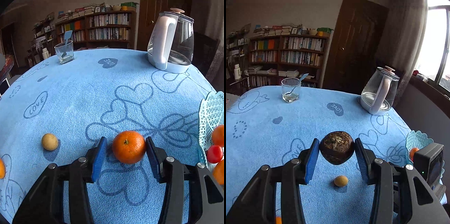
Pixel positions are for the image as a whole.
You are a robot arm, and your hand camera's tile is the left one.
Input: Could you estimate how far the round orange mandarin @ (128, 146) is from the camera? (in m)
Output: It's roughly 0.104 metres from the lens.
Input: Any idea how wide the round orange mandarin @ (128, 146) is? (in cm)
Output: Just about 3.7 centimetres.
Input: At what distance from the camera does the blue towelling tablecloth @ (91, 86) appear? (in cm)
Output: That's 21.1 centimetres.
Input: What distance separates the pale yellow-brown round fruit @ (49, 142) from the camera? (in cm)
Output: It's about 11.0 centimetres away.
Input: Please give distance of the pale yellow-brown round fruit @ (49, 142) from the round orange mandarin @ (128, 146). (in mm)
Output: About 104 millimetres.
